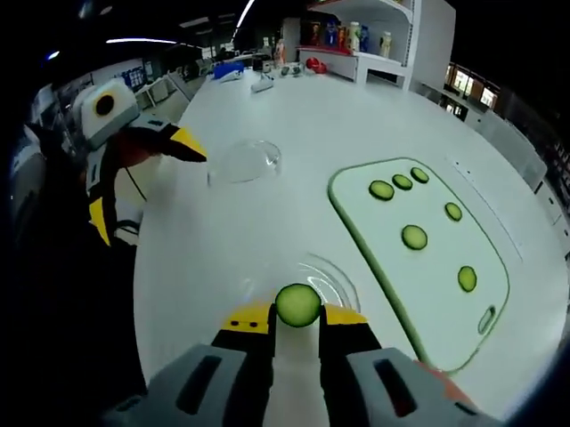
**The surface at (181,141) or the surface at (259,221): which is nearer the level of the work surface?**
surface at (259,221)

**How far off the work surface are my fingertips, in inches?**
1.1

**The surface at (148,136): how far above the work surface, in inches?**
4.1

